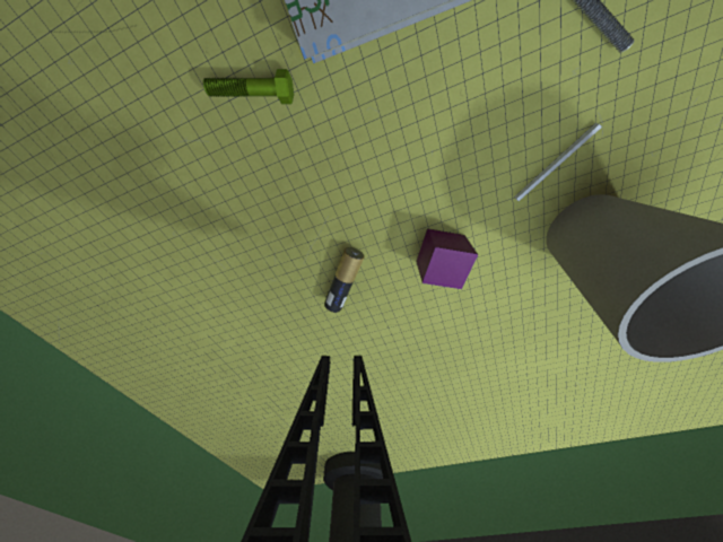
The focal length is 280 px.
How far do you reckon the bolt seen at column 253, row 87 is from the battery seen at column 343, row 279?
Straight line: 11.6 centimeters.
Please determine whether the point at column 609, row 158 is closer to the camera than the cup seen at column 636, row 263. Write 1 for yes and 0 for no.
0
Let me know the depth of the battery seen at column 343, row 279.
It's roughly 18.7 centimeters from the lens.
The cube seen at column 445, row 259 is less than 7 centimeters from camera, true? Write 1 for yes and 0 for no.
0
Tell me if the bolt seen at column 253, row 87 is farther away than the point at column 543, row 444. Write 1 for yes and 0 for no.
0
